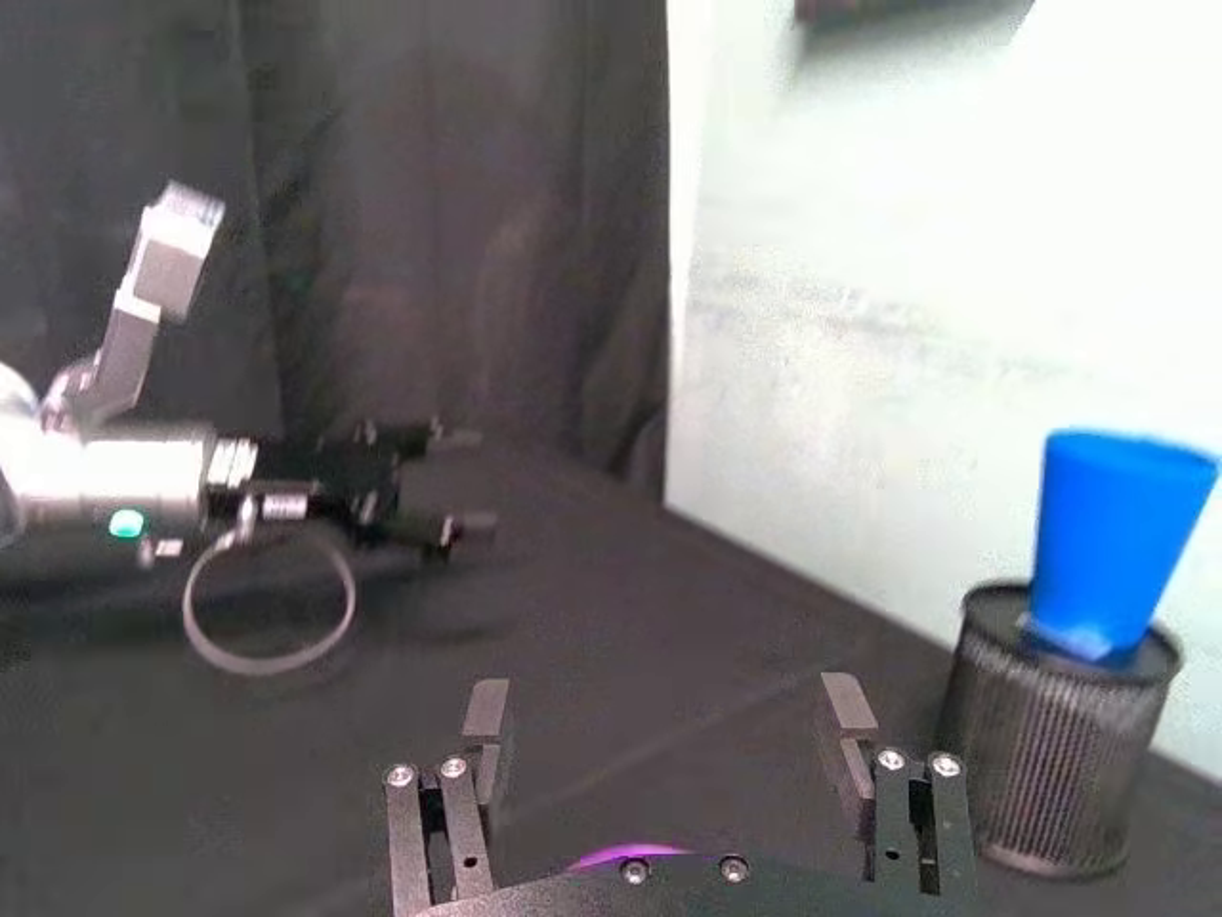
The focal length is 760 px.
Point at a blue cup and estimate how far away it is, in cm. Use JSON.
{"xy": [1121, 497], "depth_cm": 28.7}
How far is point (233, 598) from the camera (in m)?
0.501
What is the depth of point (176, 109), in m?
0.686
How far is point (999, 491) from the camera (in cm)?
72.2
